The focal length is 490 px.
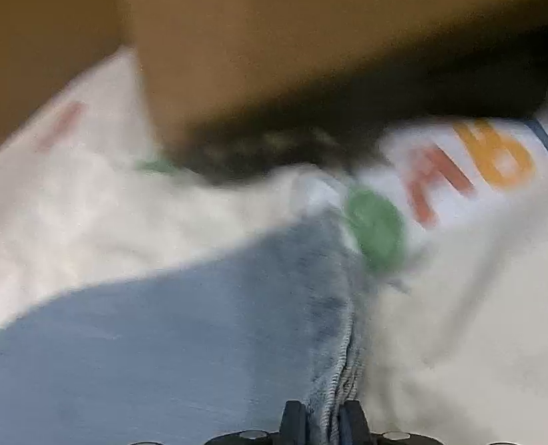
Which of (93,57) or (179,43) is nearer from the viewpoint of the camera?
(179,43)

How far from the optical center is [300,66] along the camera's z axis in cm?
23.4

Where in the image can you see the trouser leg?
[336,379]

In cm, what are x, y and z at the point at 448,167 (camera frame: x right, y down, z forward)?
(7.5, -2.5, 20.7)

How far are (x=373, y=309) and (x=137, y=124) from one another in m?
0.28

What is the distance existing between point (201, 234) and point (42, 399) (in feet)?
0.40

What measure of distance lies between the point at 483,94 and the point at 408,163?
0.05m

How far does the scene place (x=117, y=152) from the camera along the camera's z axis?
38.8 cm

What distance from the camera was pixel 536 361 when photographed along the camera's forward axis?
14.9cm

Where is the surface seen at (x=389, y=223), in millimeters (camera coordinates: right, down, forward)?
(48, 0, 208)

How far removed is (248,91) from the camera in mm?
242

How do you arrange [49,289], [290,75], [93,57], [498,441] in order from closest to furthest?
[498,441] → [290,75] → [49,289] → [93,57]

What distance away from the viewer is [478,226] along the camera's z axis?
18.6cm

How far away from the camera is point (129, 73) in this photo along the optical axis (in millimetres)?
484

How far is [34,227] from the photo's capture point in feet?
1.26

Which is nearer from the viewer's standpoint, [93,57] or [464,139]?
[464,139]

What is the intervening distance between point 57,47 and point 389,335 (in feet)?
1.87

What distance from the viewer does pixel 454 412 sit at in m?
0.15
